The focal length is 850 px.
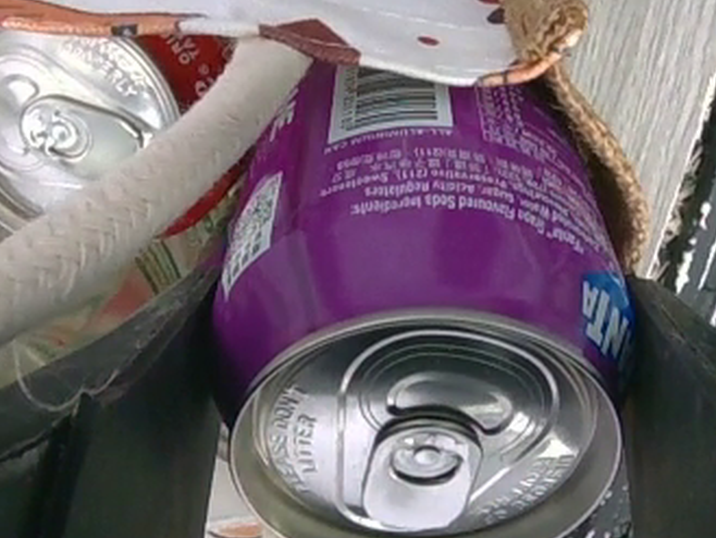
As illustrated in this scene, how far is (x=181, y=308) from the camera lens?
4.94 inches

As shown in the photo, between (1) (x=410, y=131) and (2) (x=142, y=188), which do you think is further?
(1) (x=410, y=131)

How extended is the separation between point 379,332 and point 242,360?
20mm

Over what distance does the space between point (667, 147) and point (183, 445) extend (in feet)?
0.721

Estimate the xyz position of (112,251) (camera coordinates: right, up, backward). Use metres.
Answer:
(-0.027, 0.002, -0.098)

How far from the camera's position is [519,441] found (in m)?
0.120

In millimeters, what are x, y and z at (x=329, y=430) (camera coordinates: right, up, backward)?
(-4, -22, -119)

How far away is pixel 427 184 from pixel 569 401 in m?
0.035

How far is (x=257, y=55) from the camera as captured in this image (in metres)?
0.124

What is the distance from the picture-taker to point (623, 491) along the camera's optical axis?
1.202ft

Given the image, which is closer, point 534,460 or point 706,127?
point 534,460

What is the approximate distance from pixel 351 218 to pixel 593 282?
3.4 centimetres

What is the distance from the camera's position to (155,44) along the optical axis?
6.15 inches

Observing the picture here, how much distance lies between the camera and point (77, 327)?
0.196m

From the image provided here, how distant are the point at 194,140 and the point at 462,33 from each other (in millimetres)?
53

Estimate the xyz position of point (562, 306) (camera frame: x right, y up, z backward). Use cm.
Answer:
(2.6, -0.5, -10.9)

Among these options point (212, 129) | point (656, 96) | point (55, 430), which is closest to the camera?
point (55, 430)

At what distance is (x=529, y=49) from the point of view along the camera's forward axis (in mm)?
127

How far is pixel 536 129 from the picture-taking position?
0.424ft

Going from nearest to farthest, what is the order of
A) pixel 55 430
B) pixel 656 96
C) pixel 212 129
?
pixel 55 430 < pixel 212 129 < pixel 656 96

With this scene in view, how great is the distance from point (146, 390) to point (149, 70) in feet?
0.257

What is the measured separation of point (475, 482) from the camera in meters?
0.122

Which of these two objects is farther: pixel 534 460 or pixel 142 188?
pixel 534 460
